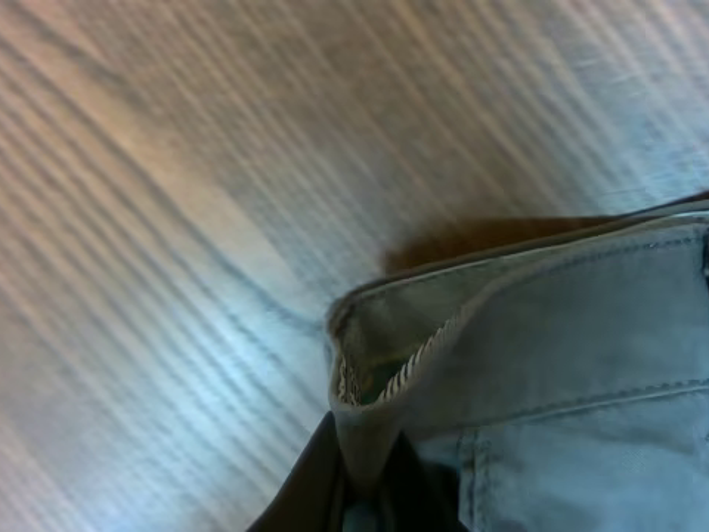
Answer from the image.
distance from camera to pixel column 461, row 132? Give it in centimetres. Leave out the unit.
11.7
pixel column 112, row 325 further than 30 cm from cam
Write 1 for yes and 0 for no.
0
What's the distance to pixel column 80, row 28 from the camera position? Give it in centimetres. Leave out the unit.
13.2
